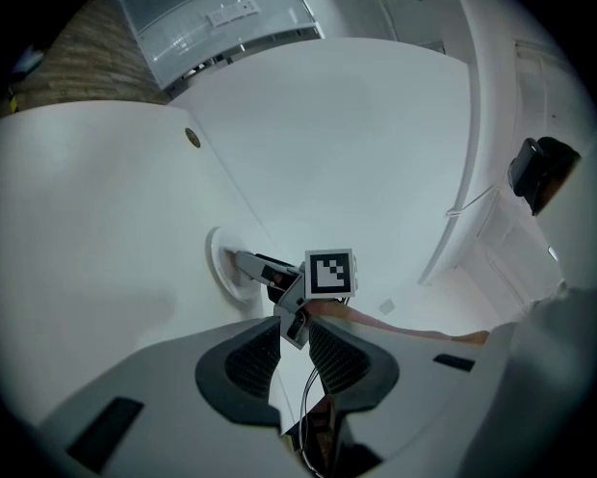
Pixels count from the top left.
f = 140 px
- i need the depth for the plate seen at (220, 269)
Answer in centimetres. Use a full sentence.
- Seen from the camera, the plate seen at (220, 269) lies at a depth of 23.8 centimetres.
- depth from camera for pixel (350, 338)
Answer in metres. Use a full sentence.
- The camera is separated from pixel (350, 338) by 0.069 metres.
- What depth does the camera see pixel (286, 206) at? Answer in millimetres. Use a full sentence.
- Pixel (286, 206) lies at roughly 597 millimetres from the camera.
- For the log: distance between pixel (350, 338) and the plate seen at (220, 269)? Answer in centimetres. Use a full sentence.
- Pixel (350, 338) and the plate seen at (220, 269) are 23.9 centimetres apart.
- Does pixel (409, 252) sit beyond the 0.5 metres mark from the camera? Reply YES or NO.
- YES.
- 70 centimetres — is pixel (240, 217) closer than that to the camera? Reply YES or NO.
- YES.
